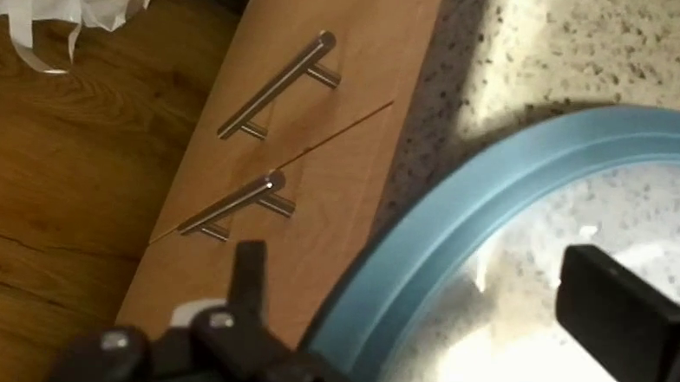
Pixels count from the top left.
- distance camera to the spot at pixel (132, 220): 945 millimetres
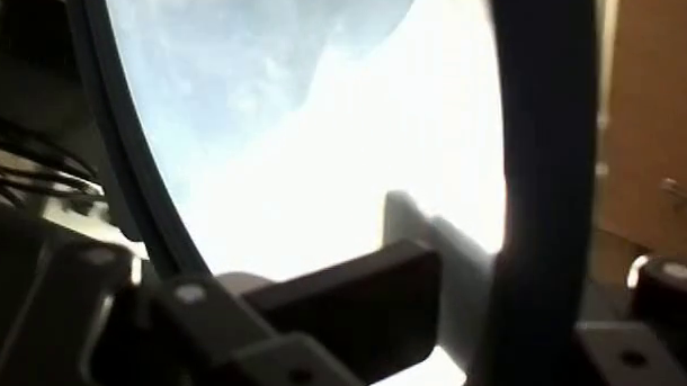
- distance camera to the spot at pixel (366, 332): 119 millimetres
